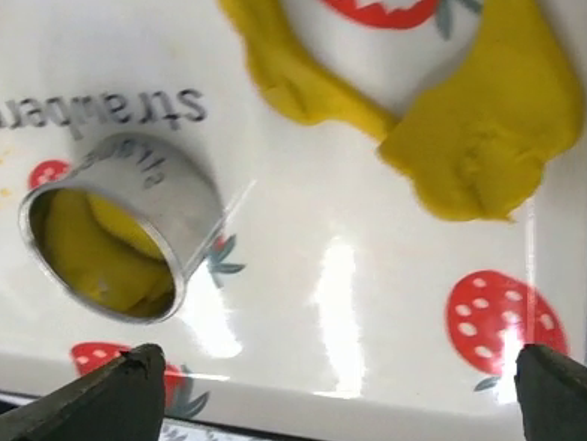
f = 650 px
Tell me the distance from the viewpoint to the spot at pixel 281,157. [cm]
about 21.2 cm

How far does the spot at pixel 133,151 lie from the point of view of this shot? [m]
about 0.229 m

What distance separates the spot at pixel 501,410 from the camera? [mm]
about 246 mm

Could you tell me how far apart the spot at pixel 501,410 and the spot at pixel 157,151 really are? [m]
about 0.163 m

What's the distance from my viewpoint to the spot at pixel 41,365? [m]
about 0.362 m

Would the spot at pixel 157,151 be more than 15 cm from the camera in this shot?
yes

